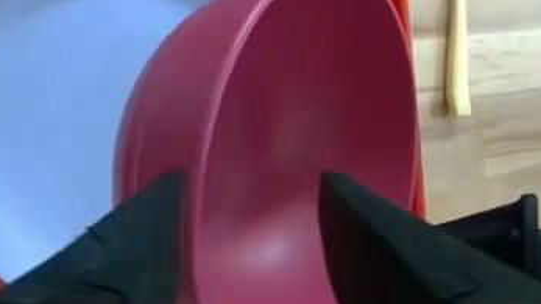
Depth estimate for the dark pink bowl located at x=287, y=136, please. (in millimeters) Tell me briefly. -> Estimated at 209 mm.
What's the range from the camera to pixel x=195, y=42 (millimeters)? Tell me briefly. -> It's 127 mm away.
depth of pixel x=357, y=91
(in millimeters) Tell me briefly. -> Close to 207 mm.
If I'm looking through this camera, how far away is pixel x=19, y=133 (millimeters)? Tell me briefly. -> Its depth is about 288 mm.
